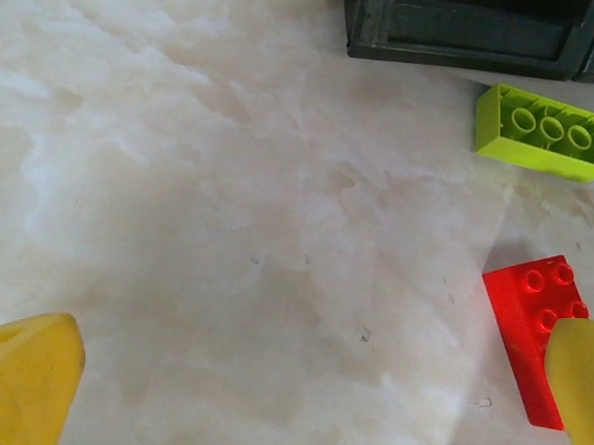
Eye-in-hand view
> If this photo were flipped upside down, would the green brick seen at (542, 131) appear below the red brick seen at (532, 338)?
yes
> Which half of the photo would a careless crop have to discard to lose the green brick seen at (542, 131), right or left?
right
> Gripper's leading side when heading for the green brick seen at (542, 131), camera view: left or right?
right
